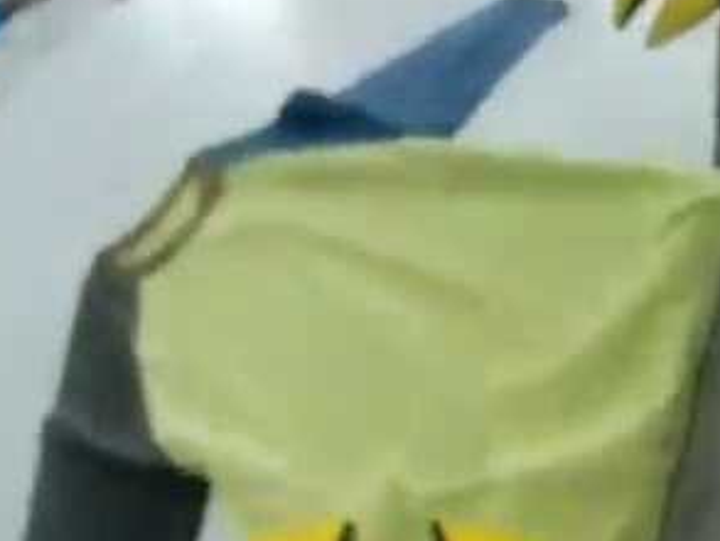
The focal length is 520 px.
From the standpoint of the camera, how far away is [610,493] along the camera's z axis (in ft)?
0.686

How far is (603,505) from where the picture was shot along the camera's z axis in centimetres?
20.7

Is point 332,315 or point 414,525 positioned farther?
point 332,315

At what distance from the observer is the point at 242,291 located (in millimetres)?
341

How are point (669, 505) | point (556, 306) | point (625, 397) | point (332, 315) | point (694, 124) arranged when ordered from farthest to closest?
point (694, 124)
point (332, 315)
point (556, 306)
point (625, 397)
point (669, 505)

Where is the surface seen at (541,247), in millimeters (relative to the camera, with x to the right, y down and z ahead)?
(110, -15, 306)

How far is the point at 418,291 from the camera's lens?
1.005 ft

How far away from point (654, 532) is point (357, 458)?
153 millimetres

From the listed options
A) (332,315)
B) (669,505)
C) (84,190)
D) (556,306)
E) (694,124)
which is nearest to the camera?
(669,505)

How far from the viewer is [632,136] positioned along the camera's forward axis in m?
0.359

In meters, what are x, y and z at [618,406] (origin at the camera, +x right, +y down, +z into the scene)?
(0.130, 0.068, 0.235)

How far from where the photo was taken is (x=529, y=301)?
0.929 ft

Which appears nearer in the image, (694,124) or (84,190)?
(694,124)

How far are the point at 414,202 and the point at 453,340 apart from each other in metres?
0.115

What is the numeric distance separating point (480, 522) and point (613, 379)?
3.97 inches

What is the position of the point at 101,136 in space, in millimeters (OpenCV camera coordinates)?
(-315, -166, 570)

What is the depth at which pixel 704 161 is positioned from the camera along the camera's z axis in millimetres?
328

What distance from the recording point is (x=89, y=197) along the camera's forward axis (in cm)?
48.4

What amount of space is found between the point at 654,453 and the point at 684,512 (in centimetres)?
3.5

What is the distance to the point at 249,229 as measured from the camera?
0.377 meters

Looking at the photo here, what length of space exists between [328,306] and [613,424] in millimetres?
177

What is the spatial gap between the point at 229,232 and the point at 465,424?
225 millimetres

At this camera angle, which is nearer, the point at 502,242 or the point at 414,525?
the point at 414,525
